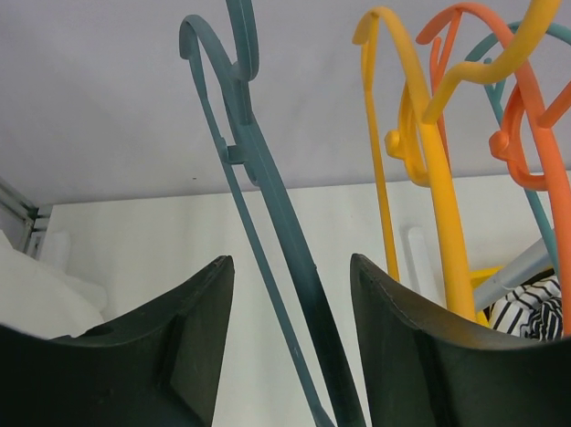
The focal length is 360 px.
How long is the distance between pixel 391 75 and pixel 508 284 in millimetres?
315

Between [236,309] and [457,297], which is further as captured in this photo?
[236,309]

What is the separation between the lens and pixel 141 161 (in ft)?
2.035

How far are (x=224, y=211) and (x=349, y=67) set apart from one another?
1.143 feet

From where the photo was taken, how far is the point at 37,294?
397mm

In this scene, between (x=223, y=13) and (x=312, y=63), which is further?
(x=312, y=63)

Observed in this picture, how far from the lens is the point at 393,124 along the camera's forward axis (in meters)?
0.590

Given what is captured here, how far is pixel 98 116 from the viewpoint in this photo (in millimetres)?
527

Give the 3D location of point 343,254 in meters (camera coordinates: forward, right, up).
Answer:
(0.647, 0.106, -0.074)

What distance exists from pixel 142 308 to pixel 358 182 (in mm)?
669

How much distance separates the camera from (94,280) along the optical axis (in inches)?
24.37

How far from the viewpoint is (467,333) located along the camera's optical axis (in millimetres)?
68

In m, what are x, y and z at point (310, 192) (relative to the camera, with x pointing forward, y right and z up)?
(0.712, 0.049, 0.041)

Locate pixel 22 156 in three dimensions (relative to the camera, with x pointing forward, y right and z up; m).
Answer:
(0.584, -0.433, 0.094)

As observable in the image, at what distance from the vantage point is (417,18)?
43.1 centimetres

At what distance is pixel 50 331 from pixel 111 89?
317 millimetres

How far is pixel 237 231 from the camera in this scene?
26.32 inches

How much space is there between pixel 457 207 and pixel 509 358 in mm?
115

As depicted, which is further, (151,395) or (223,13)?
(223,13)

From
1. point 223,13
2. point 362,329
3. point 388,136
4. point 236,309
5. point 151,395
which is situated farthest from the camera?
point 236,309

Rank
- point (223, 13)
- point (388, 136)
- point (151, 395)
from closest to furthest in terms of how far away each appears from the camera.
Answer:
point (151, 395)
point (388, 136)
point (223, 13)

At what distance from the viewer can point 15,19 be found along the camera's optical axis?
15.72 inches

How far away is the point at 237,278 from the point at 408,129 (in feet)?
1.613
